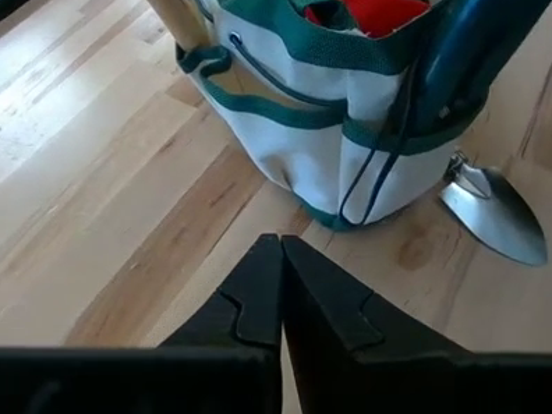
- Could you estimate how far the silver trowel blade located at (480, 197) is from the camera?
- 29.7 cm
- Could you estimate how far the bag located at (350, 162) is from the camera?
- 22.6 cm
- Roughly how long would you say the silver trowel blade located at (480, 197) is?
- 7.3 cm
